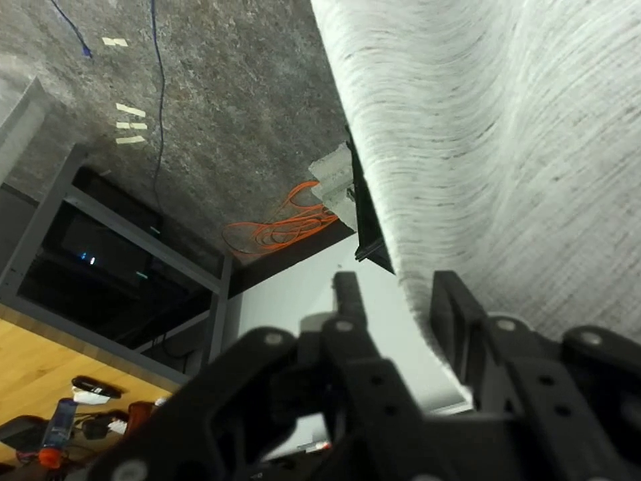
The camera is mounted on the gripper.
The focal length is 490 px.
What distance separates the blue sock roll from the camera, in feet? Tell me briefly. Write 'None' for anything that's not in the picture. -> None
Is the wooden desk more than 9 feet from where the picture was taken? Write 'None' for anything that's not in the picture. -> nope
